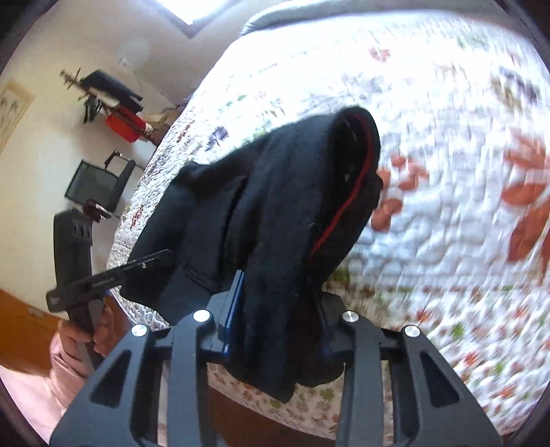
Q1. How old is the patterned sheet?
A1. Can't tell from a photo.

Q2. What distance is point column 237, row 116 from the camera at? I need it in inches.
A2. About 15.8 inches

Q3. Measure how far the bed at column 447, row 241 and the point at column 99, row 186 are from each other. I need it in inches.
A3. About 88.0 inches

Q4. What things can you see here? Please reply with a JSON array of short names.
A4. ["bed", "patterned bedsheet", "dark garment", "black gripper", "hand", "wall"]

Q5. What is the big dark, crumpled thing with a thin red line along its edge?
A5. It's a dark piece of clothing.

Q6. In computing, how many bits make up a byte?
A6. Eight bits.

